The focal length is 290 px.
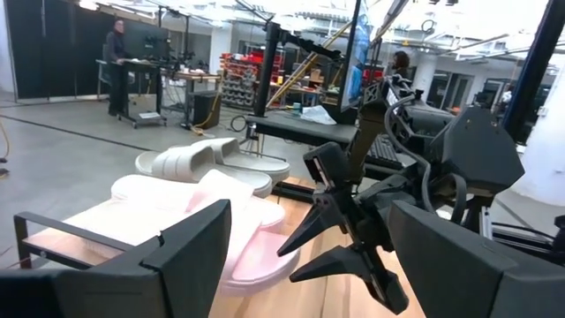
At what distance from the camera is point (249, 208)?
367 millimetres

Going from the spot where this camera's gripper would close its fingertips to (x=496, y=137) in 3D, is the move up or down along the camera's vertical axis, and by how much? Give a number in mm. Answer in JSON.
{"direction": "up", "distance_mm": 39}

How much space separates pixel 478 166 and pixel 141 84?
4596 mm

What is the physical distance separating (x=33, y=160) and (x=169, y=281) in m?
3.488

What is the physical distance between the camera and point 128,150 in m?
3.225

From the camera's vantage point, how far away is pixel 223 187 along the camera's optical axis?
369 mm

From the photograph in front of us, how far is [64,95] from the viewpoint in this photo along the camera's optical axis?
4376 millimetres

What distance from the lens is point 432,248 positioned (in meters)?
0.079

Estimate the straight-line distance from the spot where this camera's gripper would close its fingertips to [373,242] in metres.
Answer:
0.187

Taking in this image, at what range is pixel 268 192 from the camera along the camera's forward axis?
48.0cm

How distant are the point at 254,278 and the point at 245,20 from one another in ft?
16.214

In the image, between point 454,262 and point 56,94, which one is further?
point 56,94

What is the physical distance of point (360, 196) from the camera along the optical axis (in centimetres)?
28.2

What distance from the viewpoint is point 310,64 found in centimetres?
131.0

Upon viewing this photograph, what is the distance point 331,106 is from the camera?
1276 mm

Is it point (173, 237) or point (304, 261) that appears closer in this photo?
point (173, 237)

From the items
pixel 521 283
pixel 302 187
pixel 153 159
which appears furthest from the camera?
pixel 302 187

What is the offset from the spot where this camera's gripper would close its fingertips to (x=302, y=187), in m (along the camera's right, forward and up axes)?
(0.042, 0.760, -0.060)

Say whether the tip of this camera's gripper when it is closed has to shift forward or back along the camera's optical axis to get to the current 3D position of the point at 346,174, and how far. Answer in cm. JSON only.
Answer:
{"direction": "forward", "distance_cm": 16.8}

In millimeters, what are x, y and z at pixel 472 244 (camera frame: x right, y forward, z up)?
(46, 69, -20)

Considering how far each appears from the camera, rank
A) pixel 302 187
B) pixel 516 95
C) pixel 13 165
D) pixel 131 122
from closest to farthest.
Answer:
pixel 516 95 < pixel 302 187 < pixel 13 165 < pixel 131 122

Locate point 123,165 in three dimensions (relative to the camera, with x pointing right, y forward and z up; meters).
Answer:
(-1.624, 2.850, -0.040)

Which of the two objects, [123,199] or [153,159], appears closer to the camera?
[123,199]

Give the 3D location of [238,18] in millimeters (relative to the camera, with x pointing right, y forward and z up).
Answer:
(-738, 4539, 2289)

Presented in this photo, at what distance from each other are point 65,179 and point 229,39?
3232 millimetres

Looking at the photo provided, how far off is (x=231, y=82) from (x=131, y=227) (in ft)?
15.112

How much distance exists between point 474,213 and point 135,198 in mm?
766
